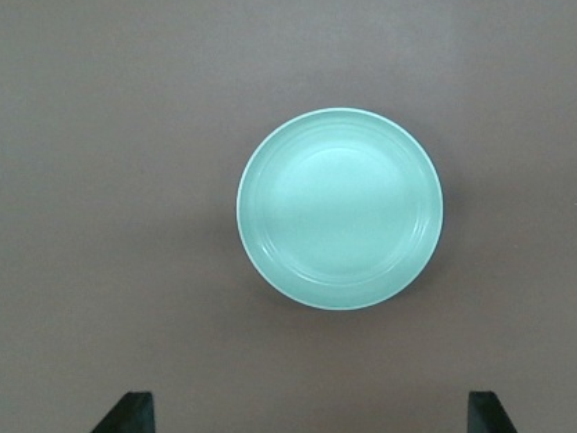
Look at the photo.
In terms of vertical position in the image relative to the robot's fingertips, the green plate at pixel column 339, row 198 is further up.
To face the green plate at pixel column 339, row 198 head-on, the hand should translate 0.00 meters right and 0.03 meters up.
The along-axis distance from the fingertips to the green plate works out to 0.38 meters.
